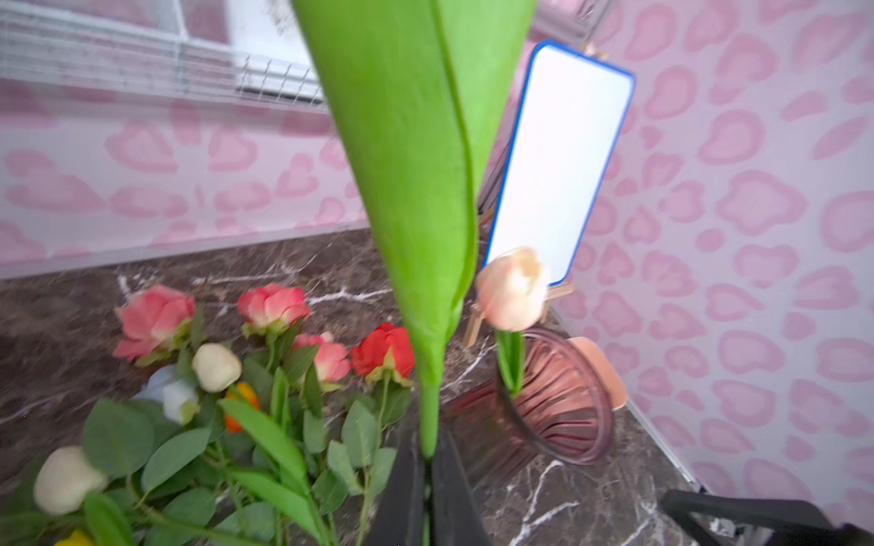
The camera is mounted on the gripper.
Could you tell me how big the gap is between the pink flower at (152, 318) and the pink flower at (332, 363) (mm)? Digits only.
110
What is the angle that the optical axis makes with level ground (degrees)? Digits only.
43
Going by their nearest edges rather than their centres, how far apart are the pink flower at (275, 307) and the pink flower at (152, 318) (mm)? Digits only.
42
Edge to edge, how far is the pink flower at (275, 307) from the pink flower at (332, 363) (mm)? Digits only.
17
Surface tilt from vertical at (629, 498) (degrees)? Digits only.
90
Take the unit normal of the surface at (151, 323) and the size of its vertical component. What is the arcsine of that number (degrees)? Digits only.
64
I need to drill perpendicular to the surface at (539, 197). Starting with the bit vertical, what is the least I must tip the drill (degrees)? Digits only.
65
